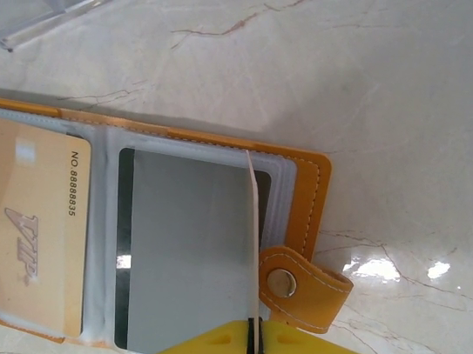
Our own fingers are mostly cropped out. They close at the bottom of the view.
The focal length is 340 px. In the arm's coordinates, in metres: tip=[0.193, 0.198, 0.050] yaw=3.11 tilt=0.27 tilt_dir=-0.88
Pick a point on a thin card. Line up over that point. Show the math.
Thin card: pixel (253, 235)
Spot straight below the gripper: (267, 294)
Offset right in the picture: about -0.007 m
Offset up in the picture: about 0.019 m
Picture right, in the arm's axes = (cos(yaw), sin(yaw)) = (cos(3.11), sin(3.11)) = (-1.000, 0.032)
Picture up, in the arm's axes = (-sin(yaw), cos(yaw)) = (-0.032, -1.000)
Move = offset right * picture right + offset up * picture up = -0.007 * (-1.000, 0.032) + 0.019 * (-0.032, -1.000) = (0.006, -0.019) m
New position = tip + move = (0.193, 0.198) + (0.006, -0.019) = (0.199, 0.179) m
Distance to move = sqrt(0.006^2 + (-0.019)^2) = 0.01992 m
Lined up before the move (within 0.02 m)? 0.01992 < 0.02, so yes
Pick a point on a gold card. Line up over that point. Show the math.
Gold card: pixel (30, 229)
Spot straight below the gripper: (267, 294)
Offset right in the picture: about -0.098 m
Offset up in the picture: about 0.017 m
Picture right, in the arm's axes = (cos(yaw), sin(yaw)) = (cos(3.11), sin(3.11)) = (-1.000, 0.032)
Picture up, in the arm's axes = (-sin(yaw), cos(yaw)) = (-0.032, -1.000)
Move = offset right * picture right + offset up * picture up = -0.098 * (-1.000, 0.032) + 0.017 * (-0.032, -1.000) = (0.097, -0.020) m
New position = tip + move = (0.193, 0.198) + (0.097, -0.020) = (0.290, 0.178) m
Distance to move = sqrt(0.097^2 + (-0.020)^2) = 0.099 m
Lined up before the move (within 0.02 m)? 0.099 >= 0.02, so no
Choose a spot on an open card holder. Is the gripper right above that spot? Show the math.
Open card holder: pixel (311, 188)
Spot straight below the gripper: (267, 294)
Offset right in the picture: about 0.013 m
Offset up in the picture: about 0.034 m
Picture right, in the arm's axes = (cos(yaw), sin(yaw)) = (cos(3.11), sin(3.11)) = (-1.000, 0.032)
Picture up, in the arm's axes = (-sin(yaw), cos(yaw)) = (-0.032, -1.000)
Move = offset right * picture right + offset up * picture up = 0.013 * (-1.000, 0.032) + 0.034 * (-0.032, -1.000) = (-0.014, -0.034) m
New position = tip + move = (0.193, 0.198) + (-0.014, -0.034) = (0.179, 0.164) m
Distance to move = sqrt((-0.014)^2 + (-0.034)^2) = 0.037 m
Lined up (within 0.02 m)? 0.037 >= 0.02, so no
